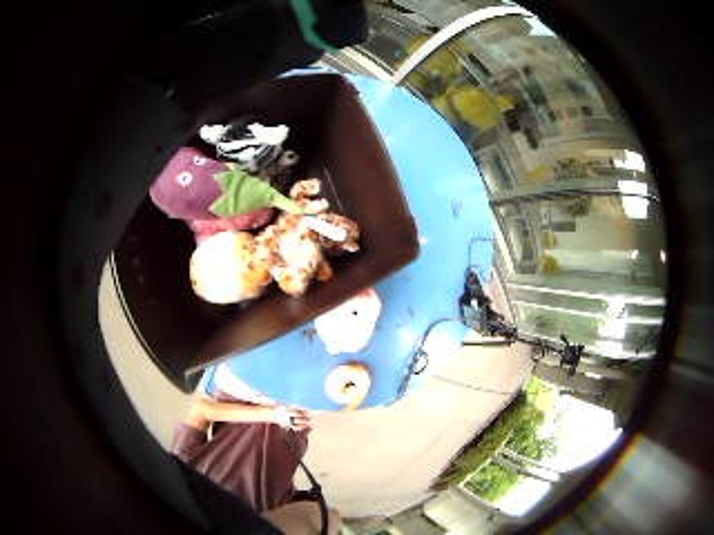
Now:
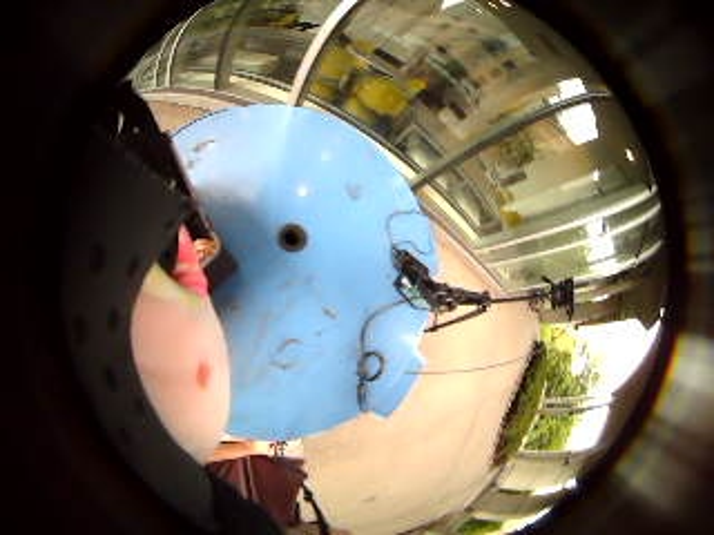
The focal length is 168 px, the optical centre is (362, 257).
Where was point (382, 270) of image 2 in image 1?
[454, 285]
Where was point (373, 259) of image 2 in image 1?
[453, 274]
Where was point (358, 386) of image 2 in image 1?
[405, 377]
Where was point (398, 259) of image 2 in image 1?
[469, 280]
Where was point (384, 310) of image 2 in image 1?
[445, 320]
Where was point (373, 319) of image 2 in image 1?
[435, 325]
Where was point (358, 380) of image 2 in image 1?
[407, 372]
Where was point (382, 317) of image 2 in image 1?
[441, 325]
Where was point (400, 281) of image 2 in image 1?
[467, 301]
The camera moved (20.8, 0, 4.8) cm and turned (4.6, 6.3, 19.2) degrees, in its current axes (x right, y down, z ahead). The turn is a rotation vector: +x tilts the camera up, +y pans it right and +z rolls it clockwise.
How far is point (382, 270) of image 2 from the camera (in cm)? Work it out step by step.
In image 1: (454, 285)
Lens distortion: too large to triangulate
Depth by eye ≈ 47.7 cm
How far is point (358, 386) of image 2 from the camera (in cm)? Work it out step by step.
In image 1: (405, 377)
Lens distortion: too large to triangulate
Depth by eye ≈ 37.0 cm
